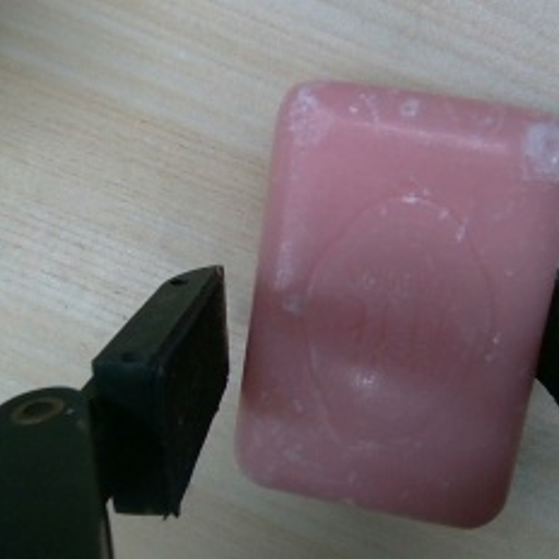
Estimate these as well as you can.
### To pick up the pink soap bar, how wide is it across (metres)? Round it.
0.04 m.

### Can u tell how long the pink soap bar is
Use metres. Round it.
0.06 m.

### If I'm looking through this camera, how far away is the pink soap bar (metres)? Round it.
0.08 m.

